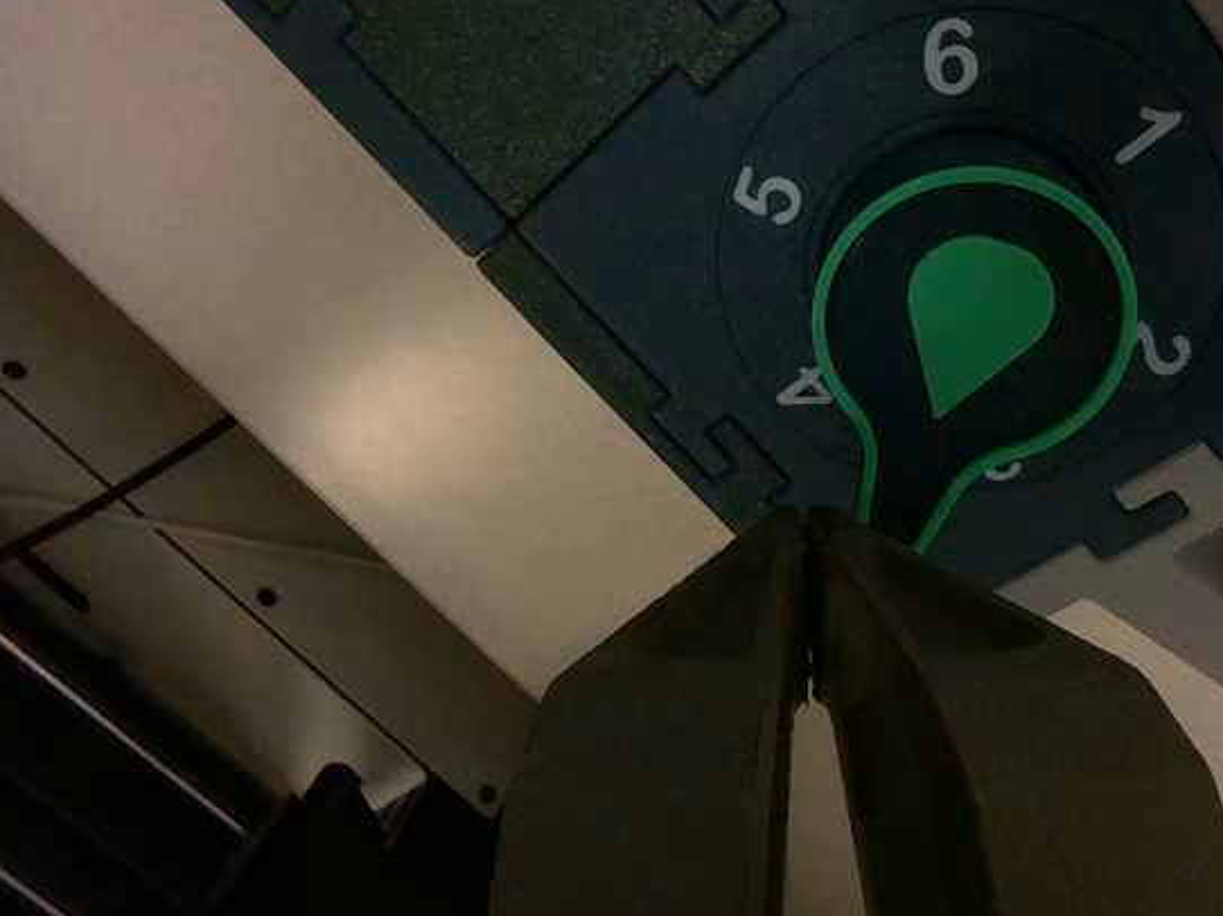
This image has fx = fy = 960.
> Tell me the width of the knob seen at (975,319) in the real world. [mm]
Approximately 41 millimetres
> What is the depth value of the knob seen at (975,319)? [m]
Approximately 0.125 metres
